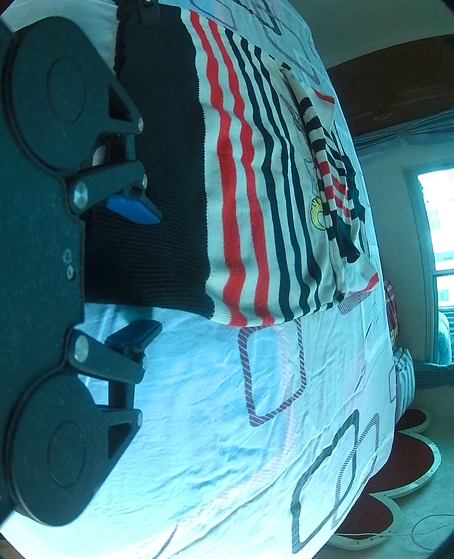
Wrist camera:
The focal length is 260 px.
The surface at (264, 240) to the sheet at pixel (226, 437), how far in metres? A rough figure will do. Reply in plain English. I get 0.19 m.
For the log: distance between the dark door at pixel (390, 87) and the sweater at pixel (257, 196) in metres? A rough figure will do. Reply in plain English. I'd say 2.45 m.
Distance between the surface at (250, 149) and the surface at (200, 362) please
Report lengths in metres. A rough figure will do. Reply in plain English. About 0.21 m.
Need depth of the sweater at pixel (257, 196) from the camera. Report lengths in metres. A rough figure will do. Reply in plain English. Somewhere near 0.25 m.
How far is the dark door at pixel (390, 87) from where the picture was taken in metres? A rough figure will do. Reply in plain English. 1.42 m or so.
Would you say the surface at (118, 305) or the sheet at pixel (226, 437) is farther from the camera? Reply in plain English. The sheet at pixel (226, 437) is farther.
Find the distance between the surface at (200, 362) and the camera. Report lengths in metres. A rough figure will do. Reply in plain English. Estimated at 0.19 m.
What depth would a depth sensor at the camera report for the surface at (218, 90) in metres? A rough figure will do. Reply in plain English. 0.23 m.
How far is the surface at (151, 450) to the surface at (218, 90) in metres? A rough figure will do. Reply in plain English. Straight line: 0.34 m.
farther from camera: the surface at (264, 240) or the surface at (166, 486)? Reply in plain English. The surface at (264, 240) sits farther back.
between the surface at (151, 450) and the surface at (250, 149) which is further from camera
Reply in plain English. The surface at (250, 149), it's more distant.
